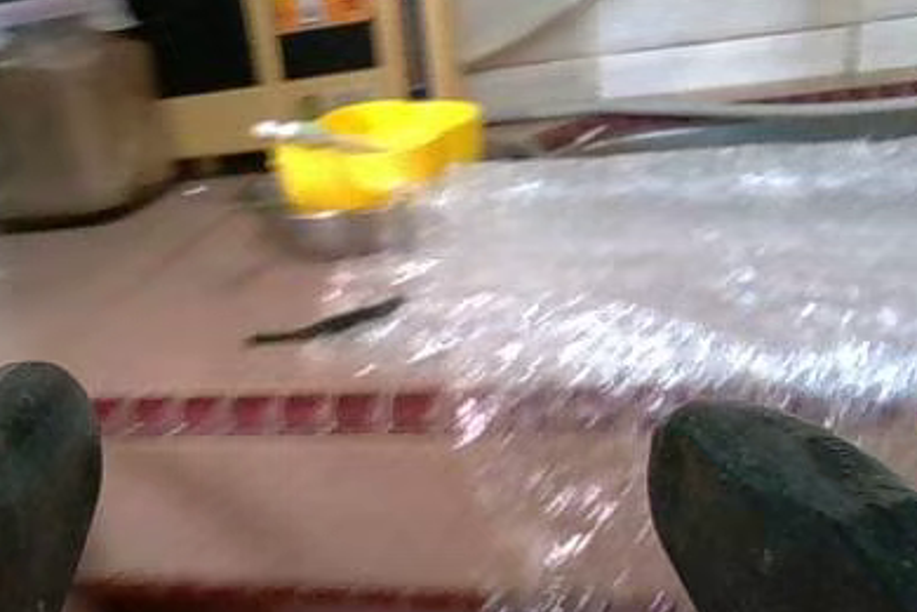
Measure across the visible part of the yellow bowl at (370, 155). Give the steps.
Actual size ≈ 10.3 cm
Edges: (277, 169), (481, 139)
Size in the image = √((481 - 277)² + (169 - 139)²) = 206 px
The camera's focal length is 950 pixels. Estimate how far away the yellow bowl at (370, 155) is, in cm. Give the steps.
Distance from the camera = focal length × actual size / size in the image = 950 × 10.3 / 206 = 47.5 cm
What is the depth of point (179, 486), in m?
0.352
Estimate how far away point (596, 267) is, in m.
0.329
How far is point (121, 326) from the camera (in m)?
0.442
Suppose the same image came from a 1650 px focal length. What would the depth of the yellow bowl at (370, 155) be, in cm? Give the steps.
Distance from the camera = focal length × actual size / size in the image = 1650 × 10.3 / 206 = 82.5 cm
